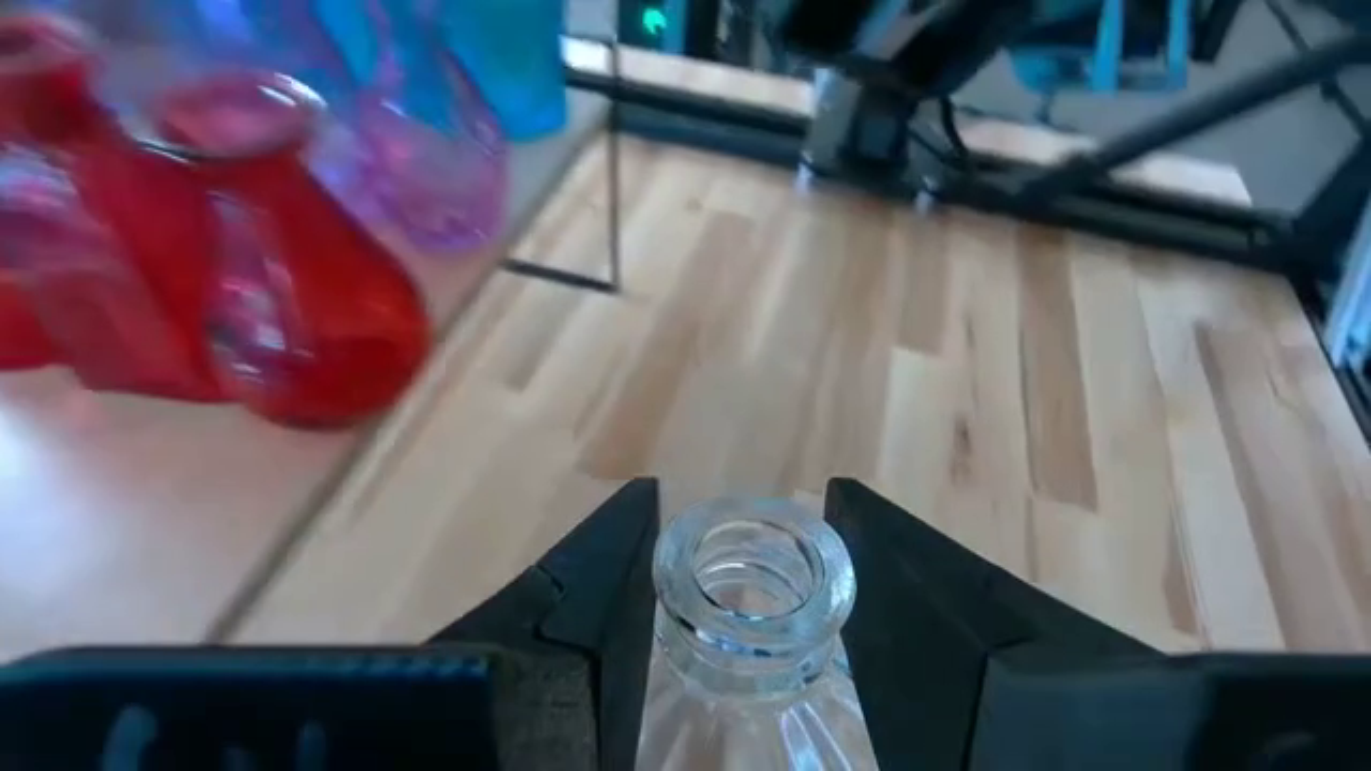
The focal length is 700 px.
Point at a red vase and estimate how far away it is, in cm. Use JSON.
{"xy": [322, 320], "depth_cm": 20.8}
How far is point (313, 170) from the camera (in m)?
0.189
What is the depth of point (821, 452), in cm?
42.5
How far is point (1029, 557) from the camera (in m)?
0.385
